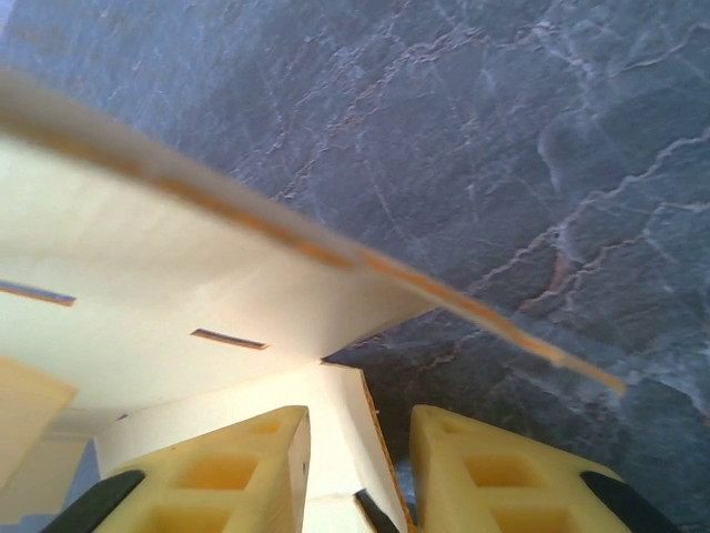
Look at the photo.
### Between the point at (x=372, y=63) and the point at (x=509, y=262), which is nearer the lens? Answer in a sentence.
Of the point at (x=509, y=262) and the point at (x=372, y=63), nearest the camera position is the point at (x=509, y=262).

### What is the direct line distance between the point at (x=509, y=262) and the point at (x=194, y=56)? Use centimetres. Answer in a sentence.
The point at (x=509, y=262) and the point at (x=194, y=56) sit about 16.7 centimetres from each other.

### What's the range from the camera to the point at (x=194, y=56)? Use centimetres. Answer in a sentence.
From the viewpoint of this photo, the point at (x=194, y=56) is 18.8 centimetres away.

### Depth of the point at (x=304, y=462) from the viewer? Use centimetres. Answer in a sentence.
The point at (x=304, y=462) lies at roughly 8.8 centimetres from the camera.

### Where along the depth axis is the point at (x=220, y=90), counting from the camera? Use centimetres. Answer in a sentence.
From where the picture was taken, the point at (x=220, y=90) is about 17.4 centimetres away.

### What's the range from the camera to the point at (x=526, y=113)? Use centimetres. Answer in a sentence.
The image puts the point at (x=526, y=113) at a depth of 9.4 centimetres.

